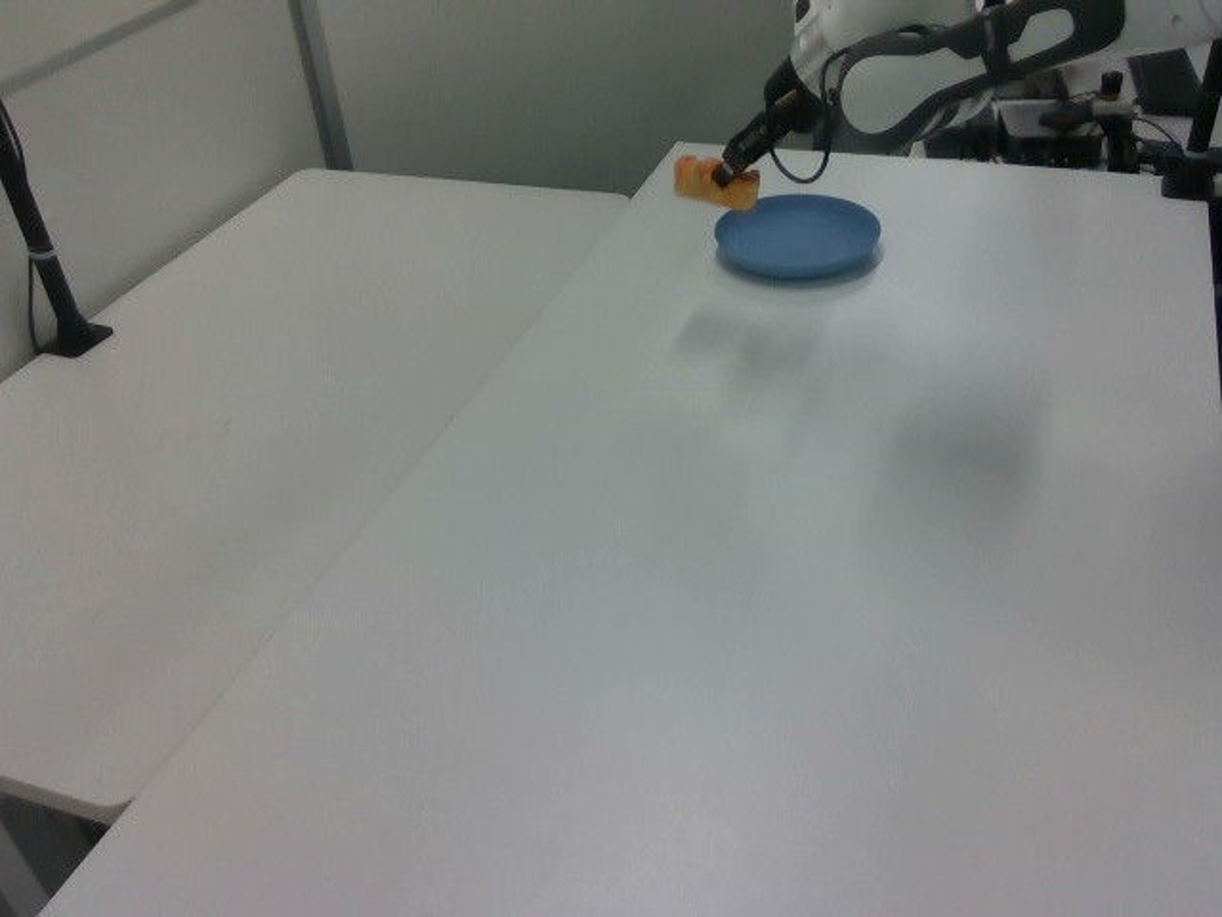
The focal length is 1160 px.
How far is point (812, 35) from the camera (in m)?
1.171
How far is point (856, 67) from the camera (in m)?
1.055
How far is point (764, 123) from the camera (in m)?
1.249
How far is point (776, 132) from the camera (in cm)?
126.7
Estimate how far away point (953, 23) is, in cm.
109.1
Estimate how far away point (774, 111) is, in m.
1.234
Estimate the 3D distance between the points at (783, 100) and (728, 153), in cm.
9.4
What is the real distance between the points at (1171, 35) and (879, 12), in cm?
27.0
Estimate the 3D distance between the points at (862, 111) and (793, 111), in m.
0.173
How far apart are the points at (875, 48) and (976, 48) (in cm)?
9.5
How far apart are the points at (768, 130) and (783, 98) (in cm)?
4.0
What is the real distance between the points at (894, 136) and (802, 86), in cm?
20.1
